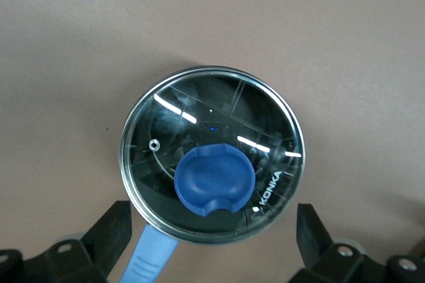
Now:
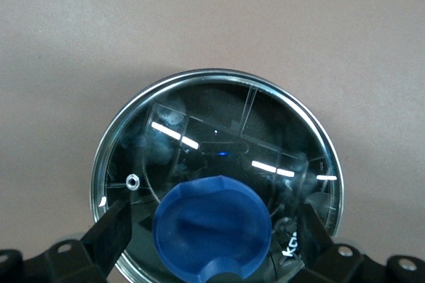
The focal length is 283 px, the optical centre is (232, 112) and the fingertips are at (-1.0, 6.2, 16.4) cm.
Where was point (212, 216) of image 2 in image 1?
[215, 171]
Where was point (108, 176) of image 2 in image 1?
[132, 140]
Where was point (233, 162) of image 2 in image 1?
[221, 136]
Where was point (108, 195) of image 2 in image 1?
[130, 154]
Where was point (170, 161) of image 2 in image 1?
[184, 131]
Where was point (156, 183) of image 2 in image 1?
[170, 147]
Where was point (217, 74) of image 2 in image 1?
[222, 71]
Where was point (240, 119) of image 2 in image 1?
[231, 103]
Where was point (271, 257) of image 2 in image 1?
[244, 211]
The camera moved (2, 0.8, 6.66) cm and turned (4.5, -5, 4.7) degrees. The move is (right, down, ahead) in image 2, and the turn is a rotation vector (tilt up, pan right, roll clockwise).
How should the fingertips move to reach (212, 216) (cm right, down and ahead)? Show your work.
Same point in image 1: (215, 171)
Lens distortion: small
Without the rotation = (215, 171) rotated by (-4.5, 5, -4.7) degrees = (246, 195)
Parallax in x = 246 - 212 = 34 px
Pixels from centre = 246 - 232 = 14 px
Depth = (focal length · move right - pixels from centre · move ahead) / parallax = (283 · 2 - 14 · 6.66) / 34 = (566 - 93.24) / 34 = 472.76 / 34 = 13.9 cm
Right of the camera = (x - centre x) · depth / focal length = (212 - 232) · 13.9 / 283 = -1.0 cm
Down from the camera = (y - centre y) · depth / focal length = (216 - 112) · 13.9 / 283 = 5.1 cm
Offset = (right, down, depth) - fingertips = (-1.0, 5.1, 13.9) - (-1.0, 6.2, 16.4) = (0.0, -1.1, -2.5) cm
Between the fingers? maybe
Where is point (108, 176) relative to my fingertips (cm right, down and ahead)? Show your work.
Same point in image 1: (132, 140)
Lens distortion: small
Without the rotation = (132, 140) rotated by (-4.5, 5, -4.7) degrees = (161, 169)
Parallax in x = 161 - 108 = 53 px
Pixels from centre = 161 - 232 = -71 px
Depth = (focal length · move right - pixels from centre · move ahead) / parallax = (283 · 2 - (-71) · 6.66) / 53 = (566 - (-472.86)) / 53 = 1038.86 / 53 = 19.6 cm
Right of the camera = (x - centre x) · depth / focal length = (108 - 232) · 19.6 / 283 = -8.6 cm
Down from the camera = (y - centre y) · depth / focal length = (176 - 112) · 19.6 / 283 = 4.4 cm
Offset = (right, down, depth) - fingertips = (-8.6, 4.4, 19.6) - (-1.0, 6.2, 16.4) = (-7.6, -1.8, 3.2) cm
Between the fingers? no
